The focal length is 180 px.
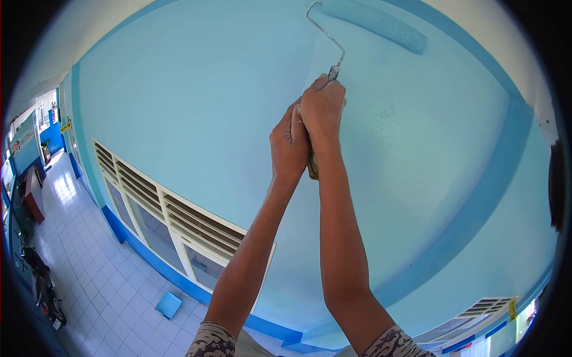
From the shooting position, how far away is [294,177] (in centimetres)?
28.0

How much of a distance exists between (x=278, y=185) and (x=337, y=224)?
0.104 m

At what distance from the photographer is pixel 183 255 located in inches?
46.55

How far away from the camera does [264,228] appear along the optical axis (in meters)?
0.271

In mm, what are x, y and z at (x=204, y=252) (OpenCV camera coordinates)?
(-467, 398, 967)

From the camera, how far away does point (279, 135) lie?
0.896ft

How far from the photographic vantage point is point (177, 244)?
112.2 centimetres

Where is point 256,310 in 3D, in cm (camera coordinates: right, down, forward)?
(-23.3, 105.6, 128.5)

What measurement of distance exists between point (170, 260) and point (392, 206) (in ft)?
6.682

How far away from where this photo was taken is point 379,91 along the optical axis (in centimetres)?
33.5

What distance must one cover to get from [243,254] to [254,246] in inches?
1.01

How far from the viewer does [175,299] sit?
5.892 ft

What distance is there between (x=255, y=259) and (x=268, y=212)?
0.252ft

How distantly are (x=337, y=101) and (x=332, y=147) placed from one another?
74 millimetres

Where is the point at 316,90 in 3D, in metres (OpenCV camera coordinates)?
(0.048, -0.141, 0.240)

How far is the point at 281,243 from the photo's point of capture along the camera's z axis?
703 millimetres

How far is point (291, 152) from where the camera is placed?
0.269 meters
